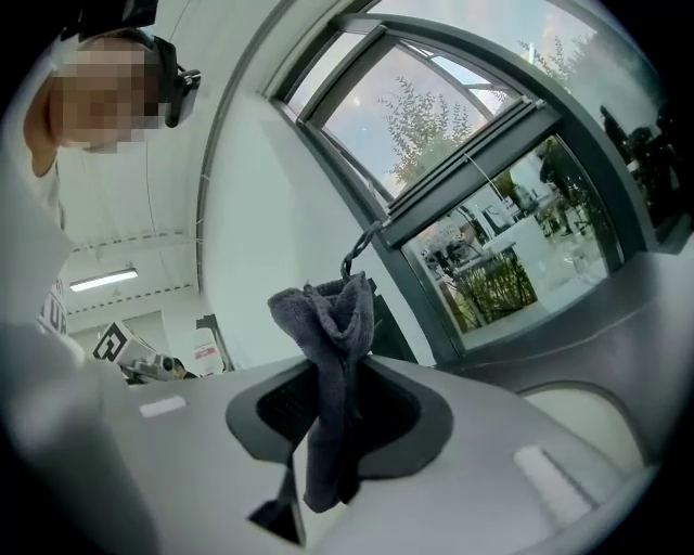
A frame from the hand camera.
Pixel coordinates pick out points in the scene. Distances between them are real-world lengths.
What distance is there between the spot at pixel 279,318 and the spot at pixel 374,138?
77.2 centimetres

I'm trying to tell which is farther from the camera, the spot at pixel 403,230 or the spot at pixel 279,318.
the spot at pixel 403,230

Let me know the depth of the spot at pixel 395,140.
51.2 centimetres

